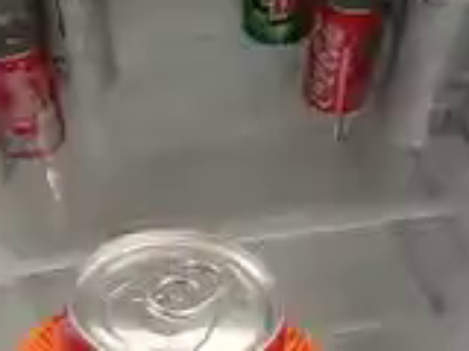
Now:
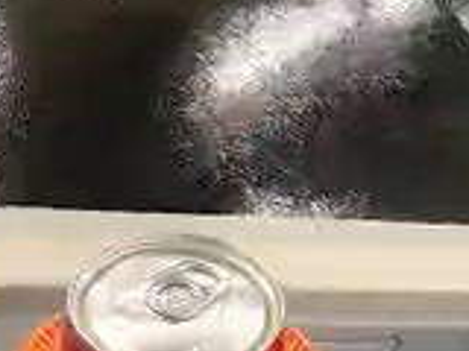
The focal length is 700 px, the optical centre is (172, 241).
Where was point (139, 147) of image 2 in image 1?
out of view
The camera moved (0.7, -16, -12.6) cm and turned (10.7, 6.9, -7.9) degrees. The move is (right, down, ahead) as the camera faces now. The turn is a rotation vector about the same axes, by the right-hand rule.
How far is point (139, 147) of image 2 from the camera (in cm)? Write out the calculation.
In image 1: out of view, so can't triangulate
Depth by eye ≈ 37.8 cm
